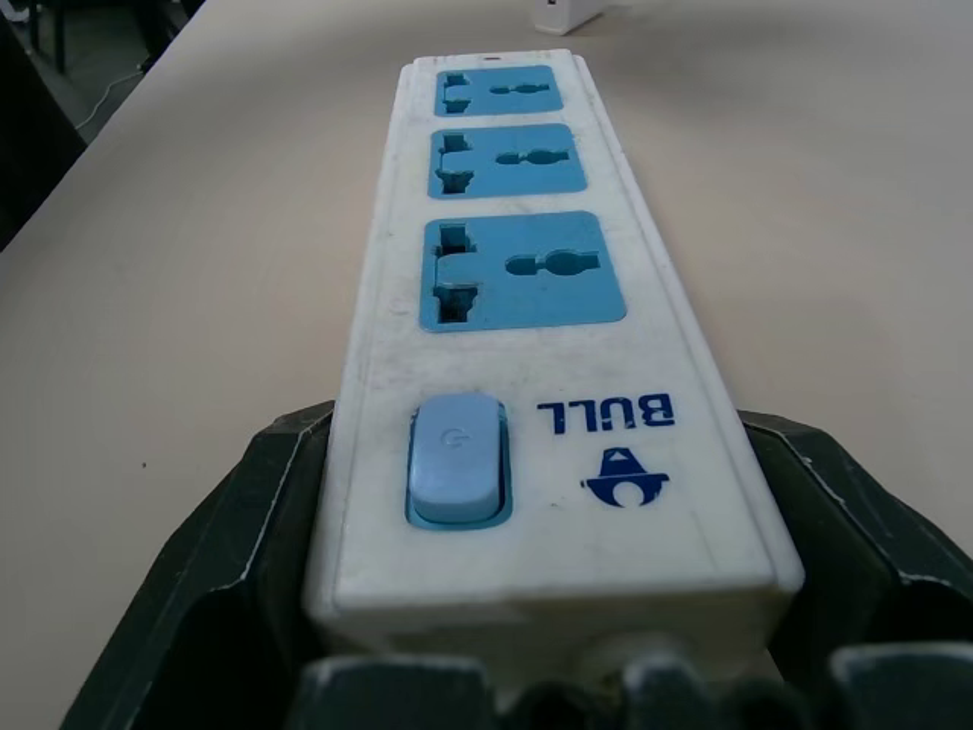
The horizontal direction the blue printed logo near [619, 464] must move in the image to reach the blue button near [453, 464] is left.
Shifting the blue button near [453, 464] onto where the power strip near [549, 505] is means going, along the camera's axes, 0.01 meters right, 0.00 meters down and 0.00 meters back.
